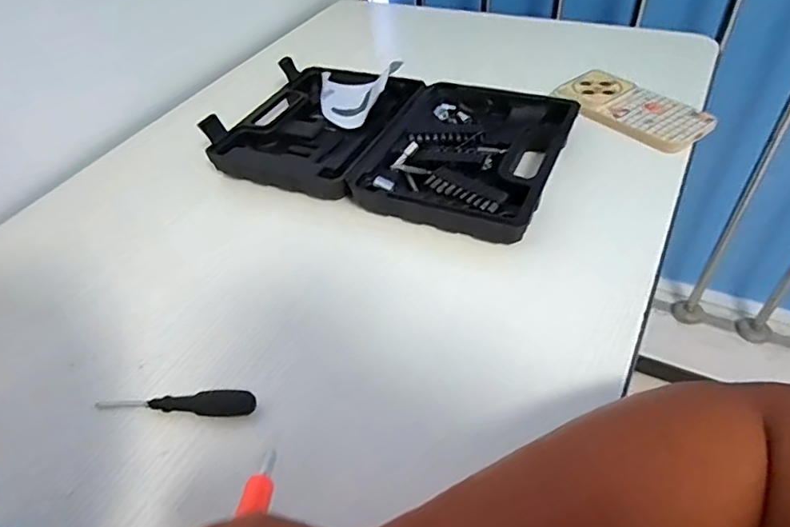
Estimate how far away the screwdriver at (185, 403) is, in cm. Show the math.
Edges: (96, 403), (257, 403)
Real size across the line of sight: about 11.1 cm
Apparent size = 257 - 96 = 161 px
Focal length: about 520 px
Distance = focal length * real size / apparent size = 520 * 11.1 / 161 = 35.9 cm
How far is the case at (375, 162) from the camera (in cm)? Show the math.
Edges: (199, 121), (548, 179)
Real size across the line of sight: about 36.7 cm
Apparent size = sqrt((548 - 199)^2 + (179 - 121)^2) = 354 px
Distance = focal length * real size / apparent size = 520 * 36.7 / 354 = 53.9 cm
